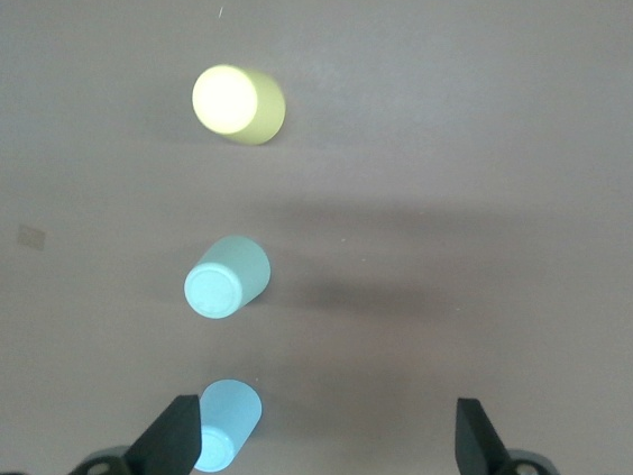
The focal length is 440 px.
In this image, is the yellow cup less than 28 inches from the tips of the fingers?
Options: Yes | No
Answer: Yes
